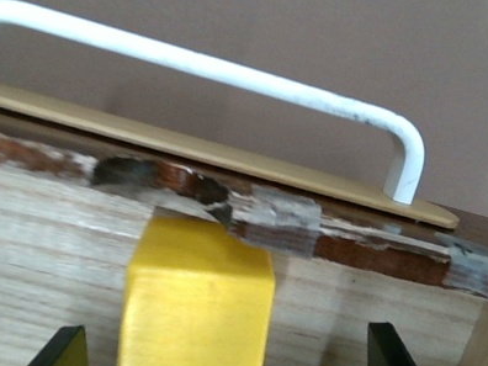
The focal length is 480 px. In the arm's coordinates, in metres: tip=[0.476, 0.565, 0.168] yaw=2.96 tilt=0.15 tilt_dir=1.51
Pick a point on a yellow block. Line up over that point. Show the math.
Yellow block: at (196, 312)
Going straight down, the gripper lands at: (228, 332)
Error right in the image ≈ -0.010 m
Error up in the image ≈ 0.011 m
Image right, in the arm's axes = (cos(yaw), sin(yaw)) = (cos(2.96), sin(2.96)) = (-0.984, 0.181)
Image up, in the arm's axes = (-sin(yaw), cos(yaw)) = (-0.181, -0.984)
Move = error right × image right + error up × image up = -0.010 × (-0.984, 0.181) + 0.011 × (-0.181, -0.984) = (0.008, -0.013) m
New position = tip + move = (0.476, 0.565) + (0.008, -0.013) = (0.484, 0.552) m
Distance to move = √(0.008² + (-0.013)²) = 0.015 m
Lined up before moving (within 0.02 m)? 0.015 < 0.02, so yes
